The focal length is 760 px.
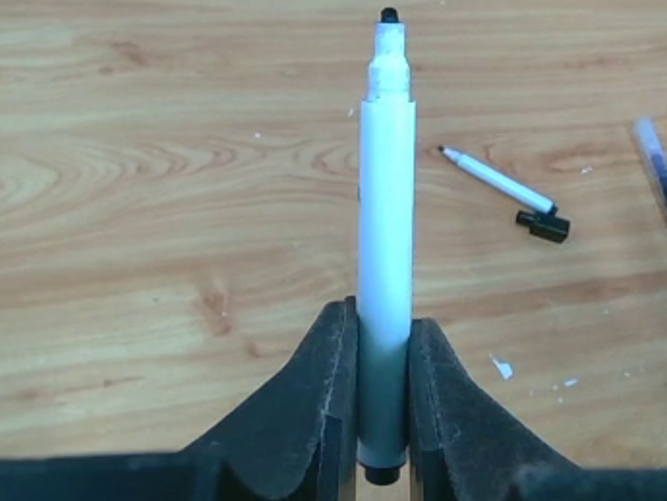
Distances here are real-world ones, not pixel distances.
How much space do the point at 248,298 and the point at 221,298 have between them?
1.5cm

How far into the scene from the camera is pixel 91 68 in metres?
0.48

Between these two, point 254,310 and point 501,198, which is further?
point 501,198

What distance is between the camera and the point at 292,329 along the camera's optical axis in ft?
1.40

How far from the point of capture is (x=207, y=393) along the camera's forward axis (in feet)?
1.33

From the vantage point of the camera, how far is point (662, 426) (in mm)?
435

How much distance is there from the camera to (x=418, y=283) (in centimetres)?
45.1

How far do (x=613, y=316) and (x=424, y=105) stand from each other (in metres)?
0.18

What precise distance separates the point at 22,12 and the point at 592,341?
0.41m

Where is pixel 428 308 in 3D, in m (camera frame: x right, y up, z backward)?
(0.057, -0.034, -0.445)

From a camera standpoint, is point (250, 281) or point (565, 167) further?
point (565, 167)

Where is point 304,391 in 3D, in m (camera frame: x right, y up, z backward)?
(-0.004, -0.019, -0.101)

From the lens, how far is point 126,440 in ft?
1.28

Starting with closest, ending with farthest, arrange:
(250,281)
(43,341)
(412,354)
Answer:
(412,354) → (43,341) → (250,281)

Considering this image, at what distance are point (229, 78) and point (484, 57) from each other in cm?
18.2

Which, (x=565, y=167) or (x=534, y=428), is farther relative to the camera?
(x=565, y=167)

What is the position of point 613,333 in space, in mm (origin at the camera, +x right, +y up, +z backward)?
(173, -51, -455)

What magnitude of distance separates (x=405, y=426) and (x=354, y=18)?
1.452 feet

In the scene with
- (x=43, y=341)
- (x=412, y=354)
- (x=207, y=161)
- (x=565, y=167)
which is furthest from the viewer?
(x=565, y=167)

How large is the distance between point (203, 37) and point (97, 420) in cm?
25.3

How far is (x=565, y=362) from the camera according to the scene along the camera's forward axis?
1.455ft

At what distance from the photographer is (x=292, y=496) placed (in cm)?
6.2

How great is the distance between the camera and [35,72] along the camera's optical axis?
0.47m
